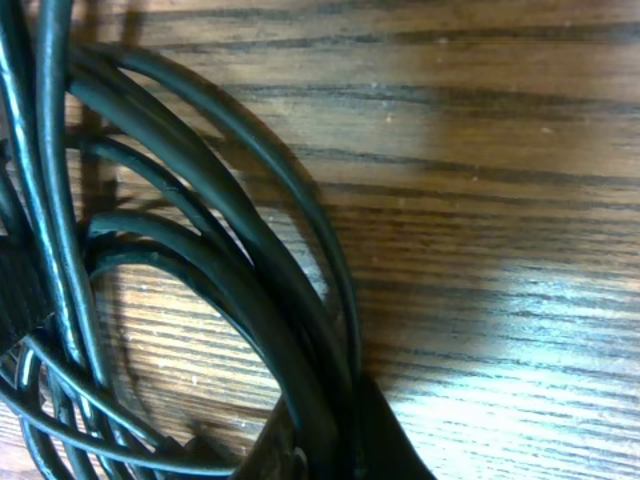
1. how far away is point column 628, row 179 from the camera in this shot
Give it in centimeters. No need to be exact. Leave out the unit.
6
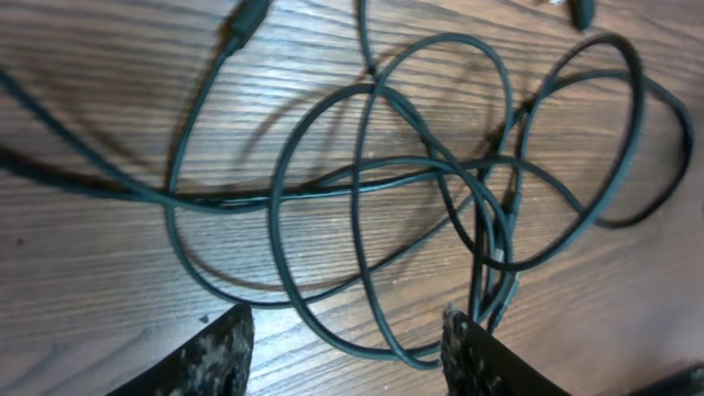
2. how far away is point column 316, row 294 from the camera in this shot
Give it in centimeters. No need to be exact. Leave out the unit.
19
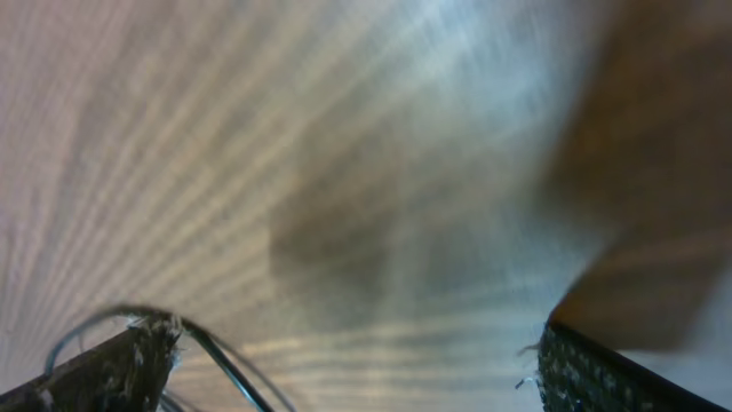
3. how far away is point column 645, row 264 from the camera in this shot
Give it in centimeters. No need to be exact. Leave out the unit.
8
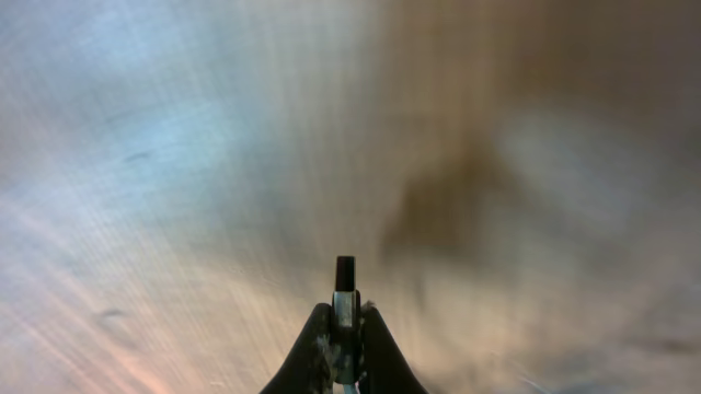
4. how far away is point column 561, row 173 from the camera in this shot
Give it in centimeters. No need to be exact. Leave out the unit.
10
